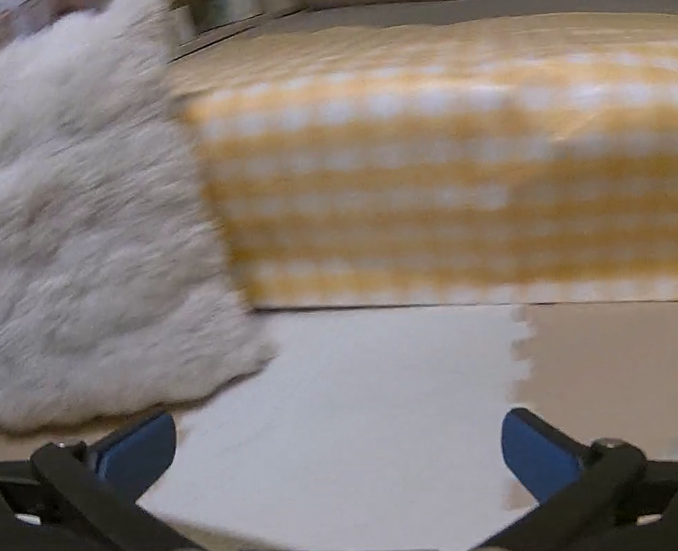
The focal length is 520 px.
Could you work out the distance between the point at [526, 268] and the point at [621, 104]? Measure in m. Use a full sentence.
Taking depth into account, the point at [526, 268] and the point at [621, 104] are 0.176 meters apart.
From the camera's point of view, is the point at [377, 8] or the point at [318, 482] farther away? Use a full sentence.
Depth comparison of the point at [318, 482] and the point at [377, 8]: the farther is the point at [377, 8].
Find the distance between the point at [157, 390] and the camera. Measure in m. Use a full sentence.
From where the picture was taken, the point at [157, 390] is about 0.430 meters away.
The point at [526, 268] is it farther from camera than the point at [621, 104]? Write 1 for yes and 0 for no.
1
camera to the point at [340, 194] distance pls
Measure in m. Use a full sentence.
The z-distance from the camera to the point at [340, 194] is 0.443 meters.
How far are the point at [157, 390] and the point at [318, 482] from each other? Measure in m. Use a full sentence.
From the point at [157, 390] to the point at [318, 482] it is 0.168 meters.
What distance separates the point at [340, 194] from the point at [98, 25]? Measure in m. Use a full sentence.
The point at [340, 194] and the point at [98, 25] are 0.261 meters apart.
